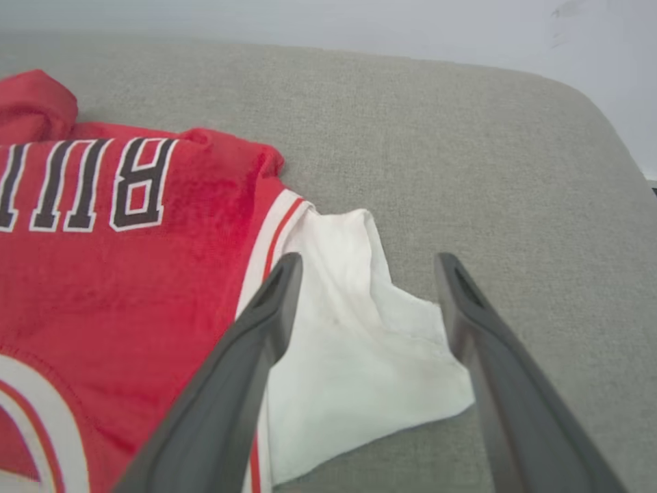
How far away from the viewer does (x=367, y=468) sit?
158 mm

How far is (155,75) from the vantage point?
12.32 inches

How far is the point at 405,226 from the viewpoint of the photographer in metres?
0.224

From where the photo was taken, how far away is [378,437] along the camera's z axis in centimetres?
16.3

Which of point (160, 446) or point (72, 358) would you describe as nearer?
point (160, 446)

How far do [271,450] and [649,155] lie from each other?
0.875 m

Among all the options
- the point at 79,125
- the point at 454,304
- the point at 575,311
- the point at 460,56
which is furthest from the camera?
the point at 460,56

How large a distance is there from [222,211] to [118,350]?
3.47 inches

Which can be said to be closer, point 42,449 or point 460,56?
point 42,449

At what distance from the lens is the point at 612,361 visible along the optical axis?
18.1cm

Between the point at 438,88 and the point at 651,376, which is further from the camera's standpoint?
the point at 438,88

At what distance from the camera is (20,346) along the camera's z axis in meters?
0.176

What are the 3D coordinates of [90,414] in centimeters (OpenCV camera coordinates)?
(-11.0, 7.8, 16.3)

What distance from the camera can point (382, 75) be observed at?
33.2 centimetres

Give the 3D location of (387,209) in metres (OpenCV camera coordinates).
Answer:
(0.041, -0.026, 0.230)

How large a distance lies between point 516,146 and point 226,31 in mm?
448

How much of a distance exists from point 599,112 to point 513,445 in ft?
1.447

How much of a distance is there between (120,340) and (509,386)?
0.181m

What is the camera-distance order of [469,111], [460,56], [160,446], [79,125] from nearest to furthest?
[160,446] < [79,125] < [469,111] < [460,56]

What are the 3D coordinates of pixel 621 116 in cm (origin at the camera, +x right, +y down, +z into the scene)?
(53.7, -24.1, 54.6)

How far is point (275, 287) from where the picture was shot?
9.4 cm

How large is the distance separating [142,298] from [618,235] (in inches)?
12.74

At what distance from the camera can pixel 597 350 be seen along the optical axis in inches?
7.25
